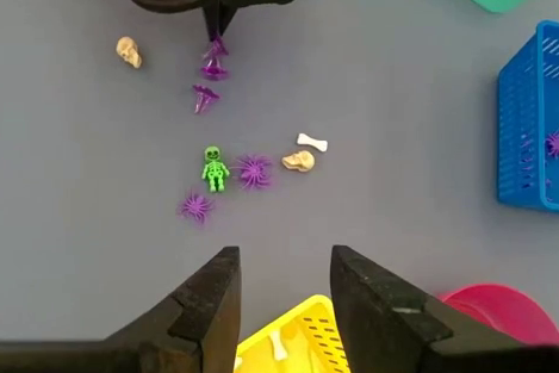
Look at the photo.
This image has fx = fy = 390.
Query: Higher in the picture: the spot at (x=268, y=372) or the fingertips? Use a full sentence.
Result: The fingertips are higher in the picture.
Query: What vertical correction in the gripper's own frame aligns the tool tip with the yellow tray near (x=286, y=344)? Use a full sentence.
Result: The up/down offset of the yellow tray near (x=286, y=344) from the tool axis, in the tool frame, is 14.7 cm down.
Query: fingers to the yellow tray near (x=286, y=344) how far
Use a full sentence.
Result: The gap from the gripper tips to the yellow tray near (x=286, y=344) is around 20.3 cm.
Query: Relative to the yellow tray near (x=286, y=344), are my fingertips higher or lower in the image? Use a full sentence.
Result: The fingertips are higher in the image.
